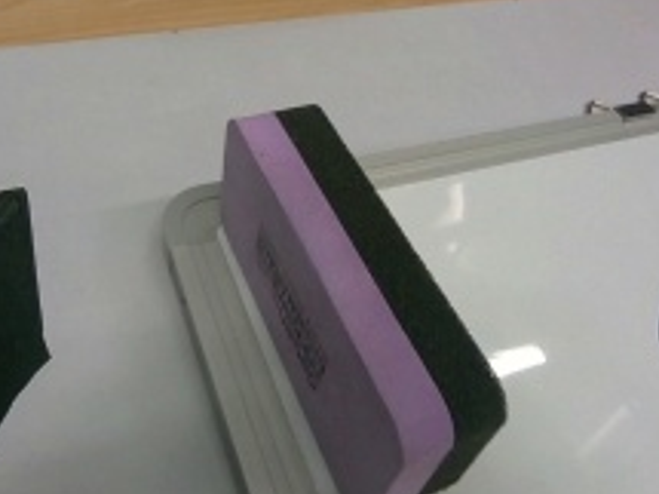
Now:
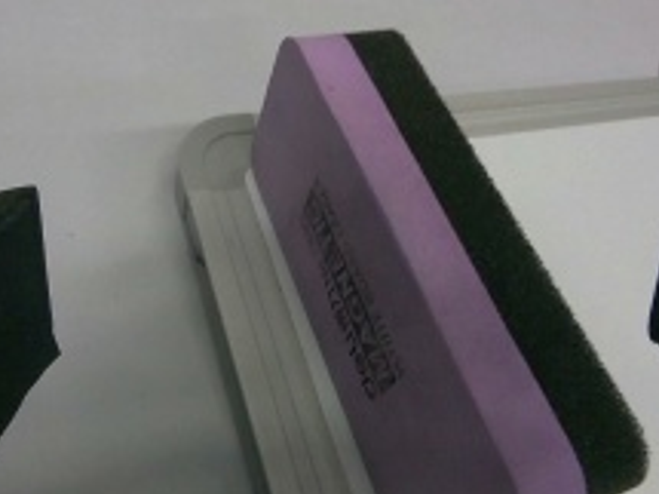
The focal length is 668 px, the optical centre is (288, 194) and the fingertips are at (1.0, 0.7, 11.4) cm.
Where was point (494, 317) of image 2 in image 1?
[384, 308]
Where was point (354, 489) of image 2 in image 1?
[310, 467]
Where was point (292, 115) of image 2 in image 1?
[240, 178]
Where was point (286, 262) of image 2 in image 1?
[252, 295]
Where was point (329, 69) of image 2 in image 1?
[261, 140]
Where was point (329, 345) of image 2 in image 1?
[285, 355]
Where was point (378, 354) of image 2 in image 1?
[313, 351]
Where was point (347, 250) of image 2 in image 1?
[285, 275]
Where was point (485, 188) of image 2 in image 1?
[382, 216]
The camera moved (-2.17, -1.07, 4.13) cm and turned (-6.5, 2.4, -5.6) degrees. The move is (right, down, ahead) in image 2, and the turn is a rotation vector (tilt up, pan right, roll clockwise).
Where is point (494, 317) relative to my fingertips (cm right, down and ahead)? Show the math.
Match in image 1: (384, 308)
Lens distortion: small
Corrected for the turn = (384, 308) rotated by (6.5, -2.4, 5.6) degrees = (347, 238)
Disparity in x = 347 - 494 = -147 px
Pixels from centre = 347 - 288 = 59 px
Depth = (focal length × move right - pixels from centre × move ahead) / disparity = (668 × (-2.17) - 59 × 4.13) / (-147) = (-1449.56 - 243.67) / (-147) = -1693.23 / (-147) = 11.5 cm
Right of the camera = (x - centre x) × depth / focal length = (494 - 288) × 11.5 / 668 = 3.5 cm
Down from the camera = (y - centre y) × depth / focal length = (317 - 194) × 11.5 / 668 = 2.1 cm
Offset = (right, down, depth) - fingertips = (3.5, 2.1, 11.5) - (1.0, 0.7, 11.4) = (2.5, 1.4, 0.1) cm
Is that point where the fingertips would close? maybe
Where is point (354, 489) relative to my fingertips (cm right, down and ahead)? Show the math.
Match in image 1: (310, 467)
Lens distortion: small
Corrected for the turn = (310, 467) rotated by (6.5, -2.4, 5.6) degrees = (260, 382)
Disparity in y = 382 - 489 = -107 px
Pixels from centre = 382 - 194 = 188 px
Depth = (focal length × move down - pixels from centre × move ahead) / disparity = (668 × (-1.07) - 188 × 4.13) / (-107) = (-714.76 - 776.44) / (-107) = -1491.2 / (-107) = 13.9 cm
Right of the camera = (x - centre x) × depth / focal length = (354 - 288) × 13.9 / 668 = 1.4 cm
Down from the camera = (y - centre y) × depth / focal length = (489 - 194) × 13.9 / 668 = 6.1 cm
Offset = (right, down, depth) - fingertips = (1.4, 6.1, 13.9) - (1.0, 0.7, 11.4) = (0.4, 5.4, 2.5) cm
Is that point where the fingertips would close? no
